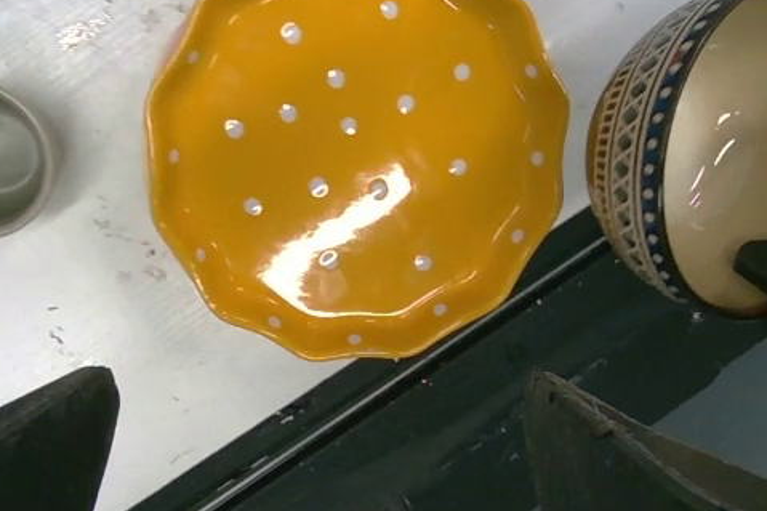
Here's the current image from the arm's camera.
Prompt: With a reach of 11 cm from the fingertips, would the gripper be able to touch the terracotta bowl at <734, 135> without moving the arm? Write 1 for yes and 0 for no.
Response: 0

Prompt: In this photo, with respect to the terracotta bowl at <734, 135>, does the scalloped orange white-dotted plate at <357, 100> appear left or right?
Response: left

